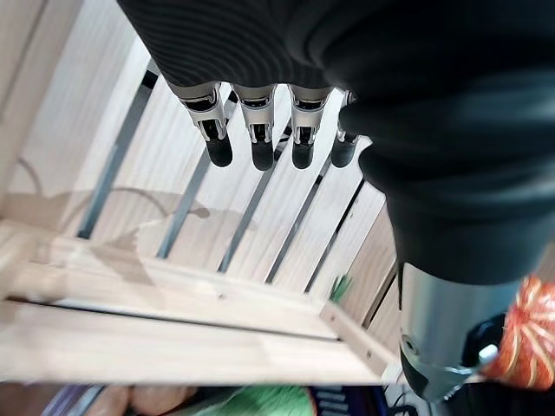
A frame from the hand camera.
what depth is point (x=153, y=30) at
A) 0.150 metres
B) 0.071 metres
B
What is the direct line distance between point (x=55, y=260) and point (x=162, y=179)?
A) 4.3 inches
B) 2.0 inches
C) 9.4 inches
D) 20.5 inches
A
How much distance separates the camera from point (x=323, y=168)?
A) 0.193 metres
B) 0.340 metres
B
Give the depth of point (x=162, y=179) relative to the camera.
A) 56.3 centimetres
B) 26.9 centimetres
B
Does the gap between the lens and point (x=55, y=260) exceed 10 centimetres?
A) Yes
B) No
A
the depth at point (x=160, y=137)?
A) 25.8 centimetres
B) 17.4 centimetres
A
